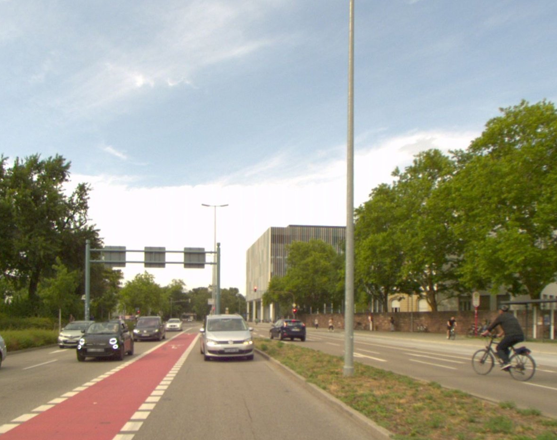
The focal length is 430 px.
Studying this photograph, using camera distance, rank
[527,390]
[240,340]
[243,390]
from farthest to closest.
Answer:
[240,340], [527,390], [243,390]

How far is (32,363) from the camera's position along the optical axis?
14.6 meters

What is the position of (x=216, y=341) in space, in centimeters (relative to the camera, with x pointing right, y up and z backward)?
(-226, -435, -1488)

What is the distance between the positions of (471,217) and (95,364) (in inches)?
1332

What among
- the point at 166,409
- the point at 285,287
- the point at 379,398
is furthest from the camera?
the point at 285,287

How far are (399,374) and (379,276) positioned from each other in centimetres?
3497

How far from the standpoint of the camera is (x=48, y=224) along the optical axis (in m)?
40.3

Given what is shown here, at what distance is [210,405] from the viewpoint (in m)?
7.63

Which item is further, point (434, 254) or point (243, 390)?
point (434, 254)

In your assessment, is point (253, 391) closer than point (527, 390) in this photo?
Yes

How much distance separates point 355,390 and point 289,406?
1795 mm

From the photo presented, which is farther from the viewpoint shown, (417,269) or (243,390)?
(417,269)

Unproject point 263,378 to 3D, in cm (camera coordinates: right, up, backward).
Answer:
(-39, -432, -1130)

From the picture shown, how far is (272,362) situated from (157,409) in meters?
7.55

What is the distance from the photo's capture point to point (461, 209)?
35503 millimetres

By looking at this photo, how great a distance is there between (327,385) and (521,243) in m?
28.0

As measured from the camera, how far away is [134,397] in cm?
831

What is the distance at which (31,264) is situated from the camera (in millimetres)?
41184

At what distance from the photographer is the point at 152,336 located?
26154 millimetres

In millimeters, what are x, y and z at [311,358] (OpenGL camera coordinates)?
(1239, -5093, -15530)

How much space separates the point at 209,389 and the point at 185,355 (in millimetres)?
9035

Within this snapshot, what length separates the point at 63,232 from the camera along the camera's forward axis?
41615 millimetres

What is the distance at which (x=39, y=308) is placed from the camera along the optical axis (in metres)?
38.2
